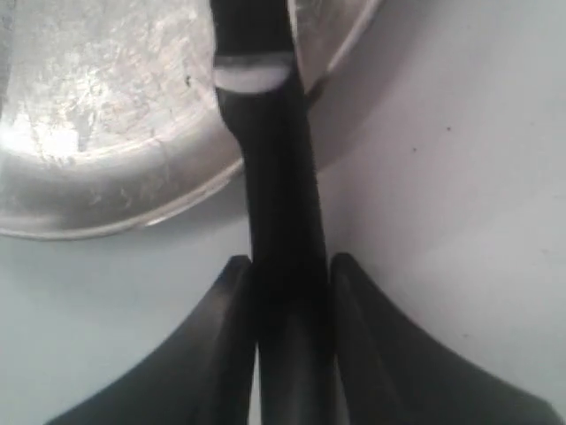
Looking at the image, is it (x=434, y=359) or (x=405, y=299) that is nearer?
(x=434, y=359)

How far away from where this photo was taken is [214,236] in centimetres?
15.0

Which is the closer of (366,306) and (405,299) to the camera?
(366,306)

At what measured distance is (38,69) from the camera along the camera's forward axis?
0.155 m

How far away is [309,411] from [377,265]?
0.157 ft

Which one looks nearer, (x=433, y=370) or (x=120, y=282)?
(x=433, y=370)

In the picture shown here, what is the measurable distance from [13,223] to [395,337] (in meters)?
0.135

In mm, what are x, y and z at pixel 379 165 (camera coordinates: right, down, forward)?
(30, -8, 133)

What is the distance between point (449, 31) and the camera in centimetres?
12.5

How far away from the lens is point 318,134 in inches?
5.42

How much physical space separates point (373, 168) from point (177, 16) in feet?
0.253

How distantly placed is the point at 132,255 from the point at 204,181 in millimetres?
49

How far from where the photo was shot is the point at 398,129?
131 mm

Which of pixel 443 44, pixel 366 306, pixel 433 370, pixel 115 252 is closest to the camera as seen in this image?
pixel 433 370

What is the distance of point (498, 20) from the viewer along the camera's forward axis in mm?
122

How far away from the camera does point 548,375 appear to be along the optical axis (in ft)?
0.402

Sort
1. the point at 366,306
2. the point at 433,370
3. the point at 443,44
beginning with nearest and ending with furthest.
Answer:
the point at 433,370 → the point at 366,306 → the point at 443,44

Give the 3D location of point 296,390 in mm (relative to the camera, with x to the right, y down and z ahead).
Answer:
(4, 48, 105)

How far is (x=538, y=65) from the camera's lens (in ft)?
0.392

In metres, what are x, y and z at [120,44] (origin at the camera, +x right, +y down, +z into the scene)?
(-0.053, -0.048, 0.144)

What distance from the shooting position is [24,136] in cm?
15.8
